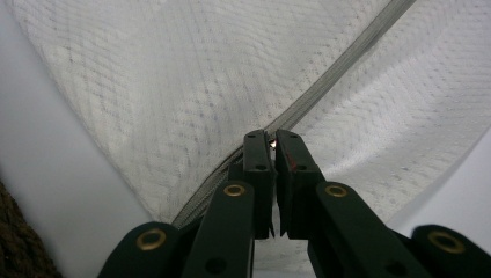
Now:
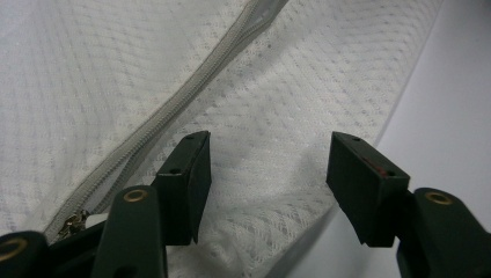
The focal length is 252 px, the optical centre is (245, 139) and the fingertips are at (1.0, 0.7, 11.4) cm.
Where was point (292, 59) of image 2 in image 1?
[387, 77]
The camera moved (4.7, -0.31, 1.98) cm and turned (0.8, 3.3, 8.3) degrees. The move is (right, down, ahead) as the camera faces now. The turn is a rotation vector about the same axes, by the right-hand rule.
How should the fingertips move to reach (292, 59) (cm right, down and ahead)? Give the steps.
Same point in image 1: (387, 77)
Lens distortion: small
Without the rotation = (387, 77) rotated by (-0.8, -3.3, -8.3) degrees = (358, 64)
Parallax in x = 358 - 292 = 66 px
Pixels from centre = 358 - 245 = 113 px
Depth = (focal length * move right - pixels from centre * move ahead) / parallax = (252 * 4.7 - 113 * 1.98) / 66 = (1184.4 - 223.74) / 66 = 960.66 / 66 = 14.6 cm
Right of the camera = (x - centre x) * depth / focal length = (292 - 245) * 14.6 / 252 = 2.7 cm
Down from the camera = (y - centre y) * depth / focal length = (59 - 139) * 14.6 / 252 = -4.6 cm
From the fingertips = (right, down, depth) - fingertips = (2.7, -4.6, 14.6) - (1.0, 0.7, 11.4) = (1.7, -5.3, 3.2) cm
Would closing now pinch that exact spot? no
